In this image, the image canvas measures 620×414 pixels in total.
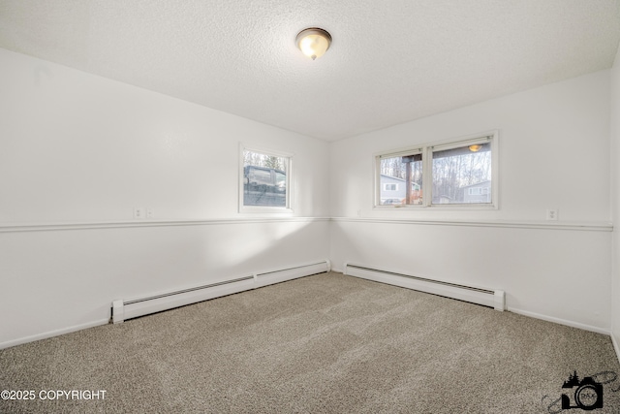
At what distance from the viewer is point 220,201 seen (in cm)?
341

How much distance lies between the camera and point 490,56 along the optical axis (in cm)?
218

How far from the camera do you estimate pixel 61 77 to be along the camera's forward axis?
7.61 ft

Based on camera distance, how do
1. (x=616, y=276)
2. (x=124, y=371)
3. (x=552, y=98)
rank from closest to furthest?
(x=124, y=371)
(x=616, y=276)
(x=552, y=98)

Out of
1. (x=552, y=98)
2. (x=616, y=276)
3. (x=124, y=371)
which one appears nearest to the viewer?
(x=124, y=371)

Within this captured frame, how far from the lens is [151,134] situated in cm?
283

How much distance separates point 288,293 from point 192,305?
1.15m

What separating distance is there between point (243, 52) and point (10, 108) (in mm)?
1950

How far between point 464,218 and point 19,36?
14.8ft

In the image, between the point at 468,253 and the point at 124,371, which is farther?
the point at 468,253

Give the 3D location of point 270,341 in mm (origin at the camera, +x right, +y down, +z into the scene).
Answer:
(-322, 1106, 2129)

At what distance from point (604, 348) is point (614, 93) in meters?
2.09

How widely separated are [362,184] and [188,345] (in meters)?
3.30

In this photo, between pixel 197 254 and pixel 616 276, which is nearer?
pixel 616 276

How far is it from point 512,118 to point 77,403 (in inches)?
170

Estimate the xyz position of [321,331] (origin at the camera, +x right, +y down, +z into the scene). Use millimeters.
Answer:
(100, 1108, 2316)

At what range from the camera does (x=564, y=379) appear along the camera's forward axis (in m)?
1.65

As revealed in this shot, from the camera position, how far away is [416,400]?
1469mm

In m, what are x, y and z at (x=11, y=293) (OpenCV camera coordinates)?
(-2.39, 0.69, 2.08)

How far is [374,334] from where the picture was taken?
225 cm

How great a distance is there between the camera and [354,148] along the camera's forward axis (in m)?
4.51

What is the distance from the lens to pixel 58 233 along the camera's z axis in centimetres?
227

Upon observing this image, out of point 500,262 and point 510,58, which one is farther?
point 500,262
